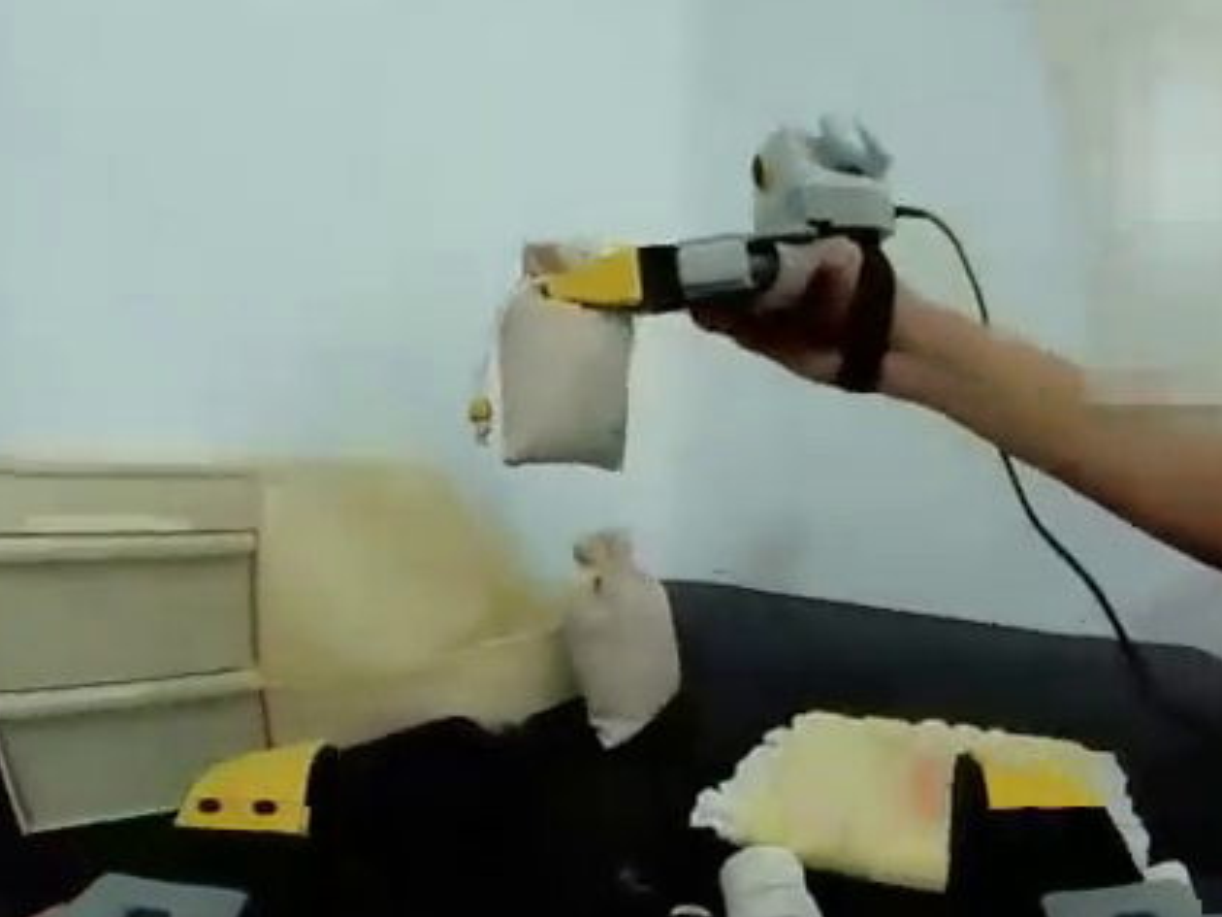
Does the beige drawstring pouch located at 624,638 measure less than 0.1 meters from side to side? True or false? true
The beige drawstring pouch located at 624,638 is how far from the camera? 0.328 meters
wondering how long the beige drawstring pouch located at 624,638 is 0.116 meters
